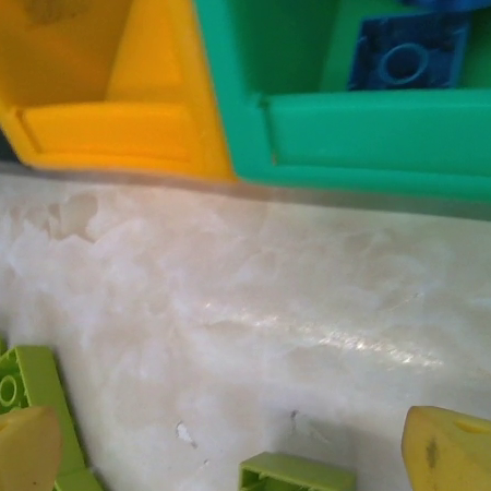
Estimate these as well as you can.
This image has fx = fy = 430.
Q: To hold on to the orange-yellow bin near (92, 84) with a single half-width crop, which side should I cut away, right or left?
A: Right.
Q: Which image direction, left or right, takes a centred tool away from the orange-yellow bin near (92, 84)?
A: Right.
